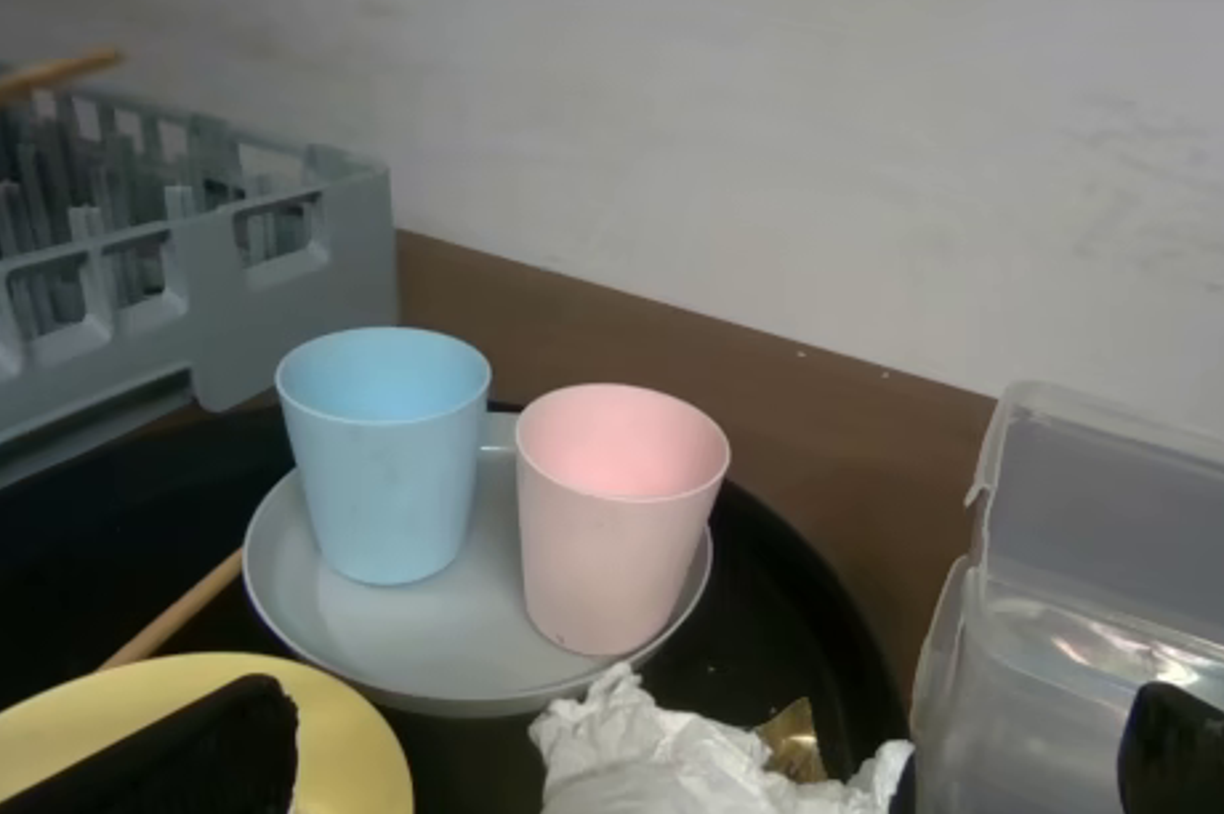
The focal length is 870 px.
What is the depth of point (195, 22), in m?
0.730
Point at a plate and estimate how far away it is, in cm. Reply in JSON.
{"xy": [429, 639], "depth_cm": 32.9}
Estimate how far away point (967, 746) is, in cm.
32.0
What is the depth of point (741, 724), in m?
0.314
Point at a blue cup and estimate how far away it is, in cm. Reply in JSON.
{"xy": [381, 384], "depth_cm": 35.3}
